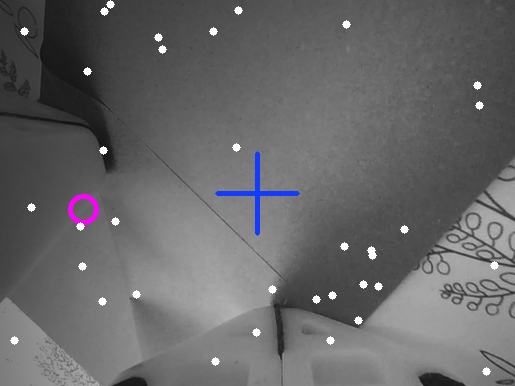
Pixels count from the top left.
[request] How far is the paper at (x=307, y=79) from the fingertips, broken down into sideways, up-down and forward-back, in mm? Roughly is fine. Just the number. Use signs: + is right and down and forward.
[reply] (4, -55, -2)
